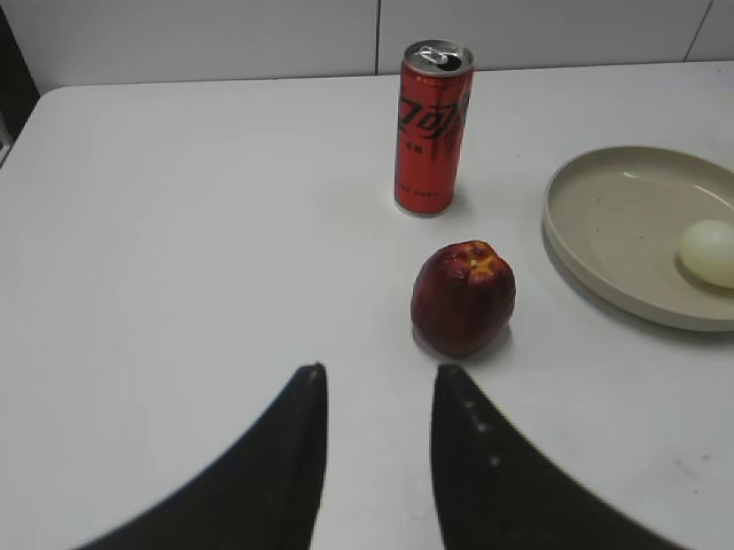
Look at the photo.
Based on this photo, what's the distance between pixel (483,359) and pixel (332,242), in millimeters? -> 161 millimetres
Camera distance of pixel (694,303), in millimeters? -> 416 millimetres
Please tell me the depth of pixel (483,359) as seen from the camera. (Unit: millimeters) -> 386 millimetres
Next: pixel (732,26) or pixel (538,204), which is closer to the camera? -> pixel (538,204)
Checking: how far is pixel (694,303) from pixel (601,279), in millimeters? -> 78 millimetres
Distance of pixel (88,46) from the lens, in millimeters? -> 632 millimetres
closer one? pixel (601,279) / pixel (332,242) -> pixel (601,279)
